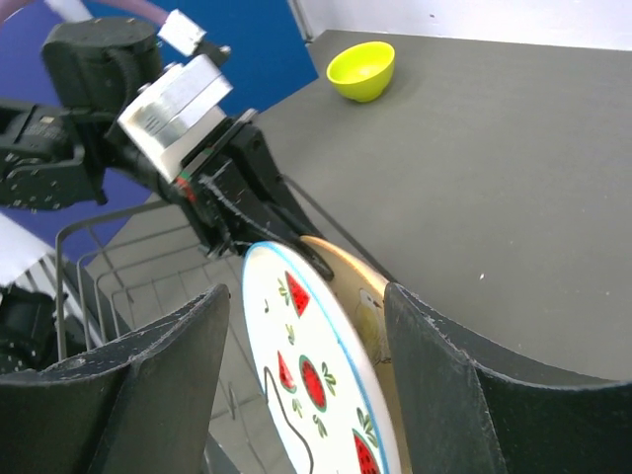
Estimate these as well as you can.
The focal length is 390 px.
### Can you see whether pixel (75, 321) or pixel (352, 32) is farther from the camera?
pixel (352, 32)

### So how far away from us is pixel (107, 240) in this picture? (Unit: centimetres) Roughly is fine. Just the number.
67

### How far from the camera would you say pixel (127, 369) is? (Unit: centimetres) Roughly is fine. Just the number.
7

